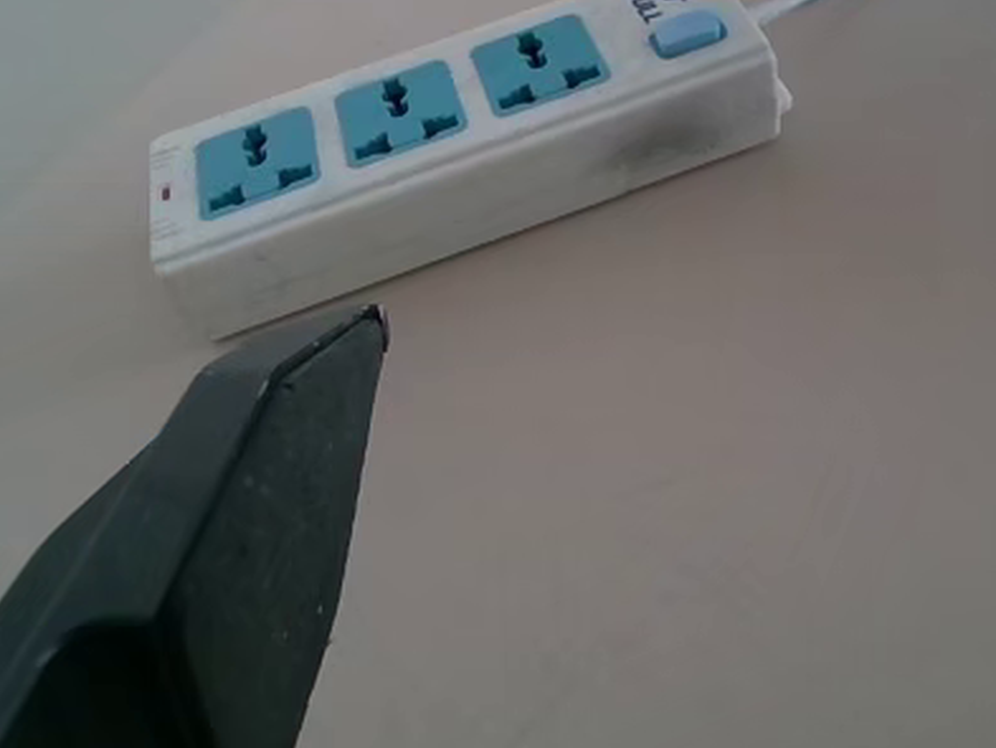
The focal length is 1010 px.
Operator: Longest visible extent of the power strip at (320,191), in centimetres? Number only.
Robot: 17.3
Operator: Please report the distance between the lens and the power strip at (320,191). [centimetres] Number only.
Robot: 26.8
